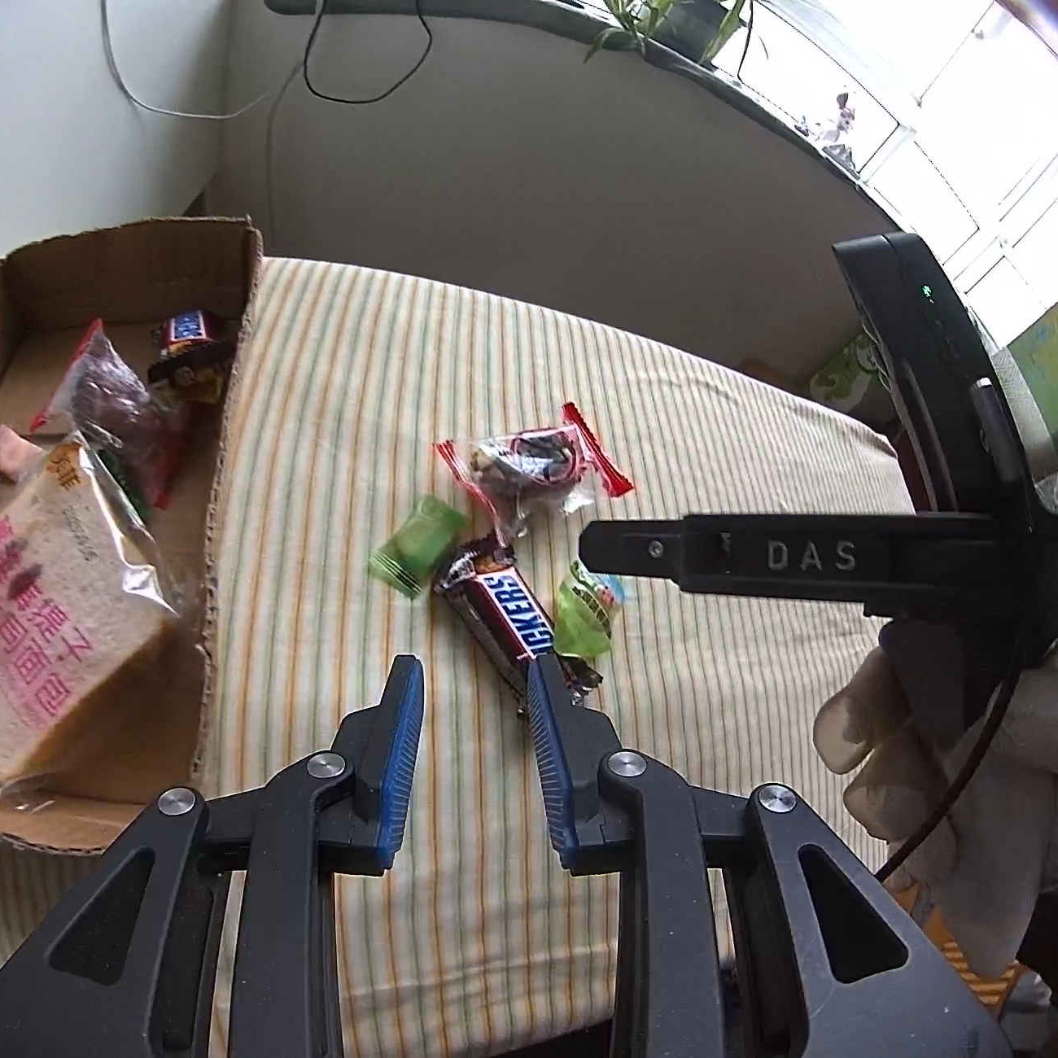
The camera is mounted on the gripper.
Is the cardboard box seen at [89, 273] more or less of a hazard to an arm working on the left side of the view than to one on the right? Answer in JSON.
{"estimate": "more"}
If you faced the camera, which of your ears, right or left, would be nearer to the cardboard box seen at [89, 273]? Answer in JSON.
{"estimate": "right"}
